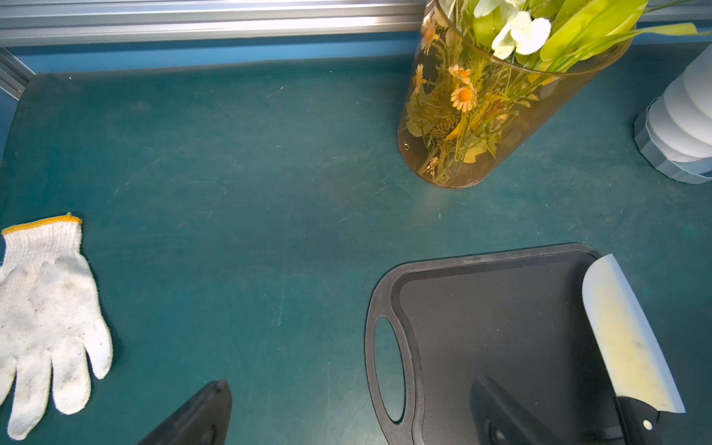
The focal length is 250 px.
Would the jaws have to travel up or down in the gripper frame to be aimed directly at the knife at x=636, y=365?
Down.
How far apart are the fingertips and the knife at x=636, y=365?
0.318m.
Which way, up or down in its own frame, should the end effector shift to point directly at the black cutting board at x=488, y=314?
Down.
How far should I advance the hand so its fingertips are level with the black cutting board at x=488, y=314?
0.151m.
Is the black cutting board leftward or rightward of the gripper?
Right.
